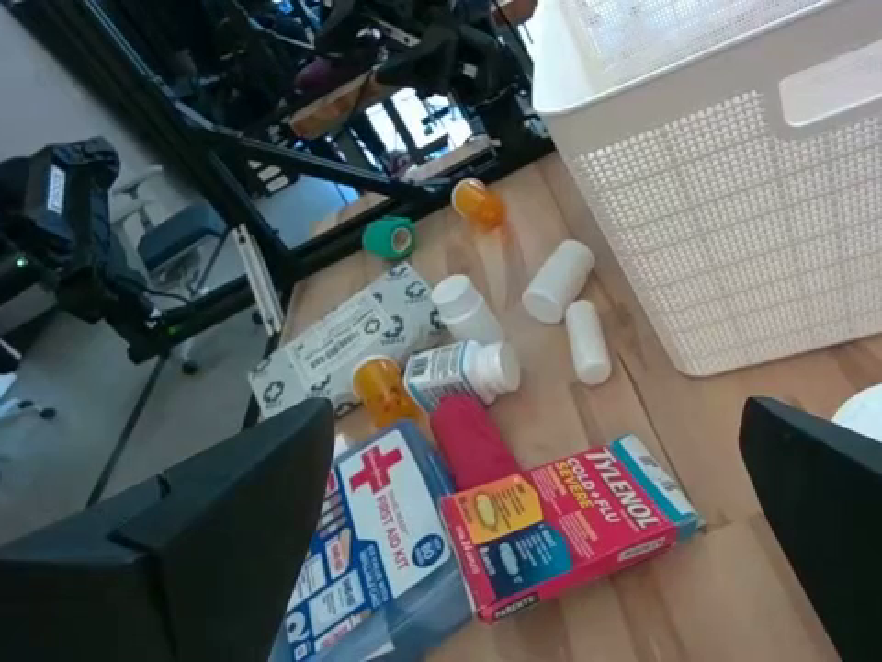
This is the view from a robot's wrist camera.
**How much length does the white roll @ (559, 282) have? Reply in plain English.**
Probably 0.076 meters.

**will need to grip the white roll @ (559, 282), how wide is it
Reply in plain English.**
About 0.037 meters across.

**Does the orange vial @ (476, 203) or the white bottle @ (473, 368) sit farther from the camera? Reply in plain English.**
The orange vial is more distant.

